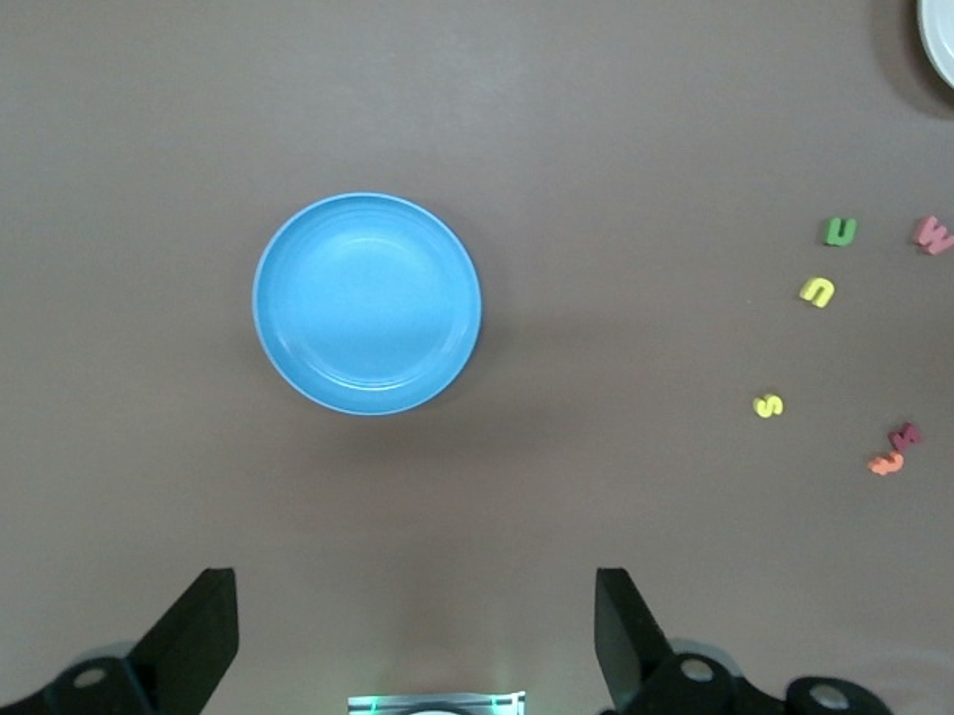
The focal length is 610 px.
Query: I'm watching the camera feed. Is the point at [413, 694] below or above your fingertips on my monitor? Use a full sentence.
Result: In the camera image, the point at [413, 694] is below the fingertips.
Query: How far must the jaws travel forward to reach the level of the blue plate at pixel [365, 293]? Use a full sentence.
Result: Only counting the approach direction, the blue plate at pixel [365, 293] is forward of the fingertip plane by 38.5 cm.
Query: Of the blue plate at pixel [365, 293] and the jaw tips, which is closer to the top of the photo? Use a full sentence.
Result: The blue plate at pixel [365, 293] is closer to the top edge than the jaw tips.
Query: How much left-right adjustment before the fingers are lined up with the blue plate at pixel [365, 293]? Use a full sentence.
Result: The left/right gap between the gripper fingers and the blue plate at pixel [365, 293] measures 7.1 cm left.
